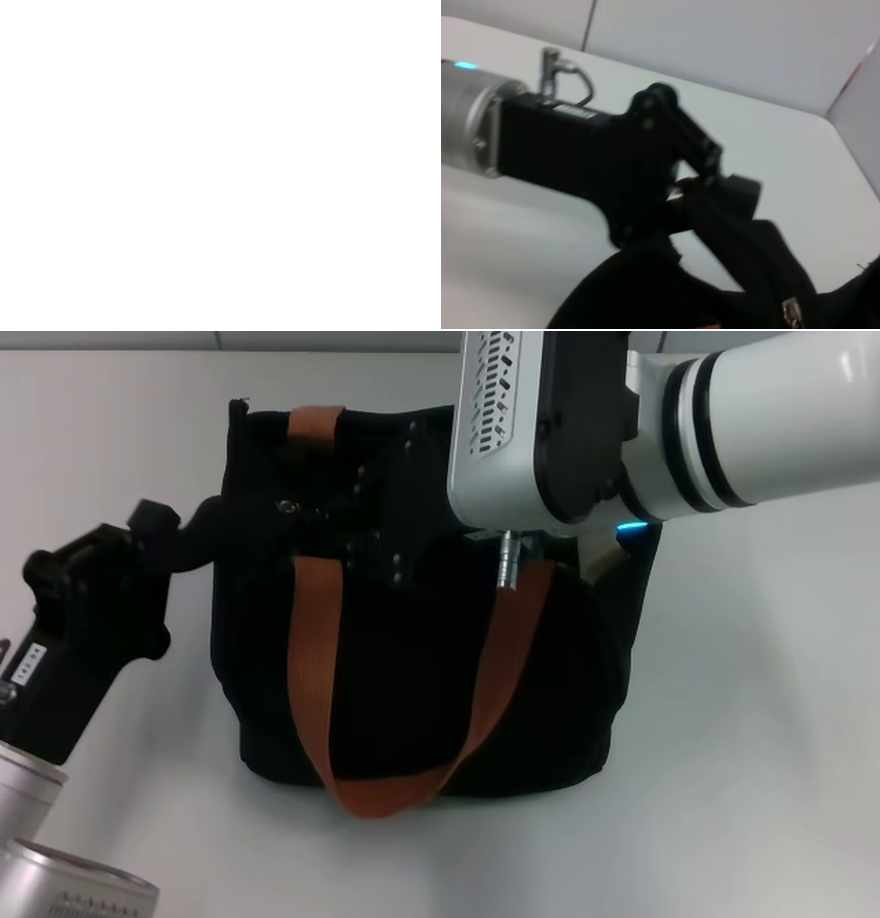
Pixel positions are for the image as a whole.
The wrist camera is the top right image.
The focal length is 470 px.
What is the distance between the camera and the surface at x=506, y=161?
26.5 cm.
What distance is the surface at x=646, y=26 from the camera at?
About 65.0 cm from the camera.
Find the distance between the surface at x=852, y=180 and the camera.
It's about 63.4 cm away.
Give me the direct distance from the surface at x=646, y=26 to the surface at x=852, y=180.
Estimated: 35.2 cm.
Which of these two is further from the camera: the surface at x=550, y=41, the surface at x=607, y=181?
the surface at x=550, y=41
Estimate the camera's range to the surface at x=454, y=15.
62.6 cm from the camera.
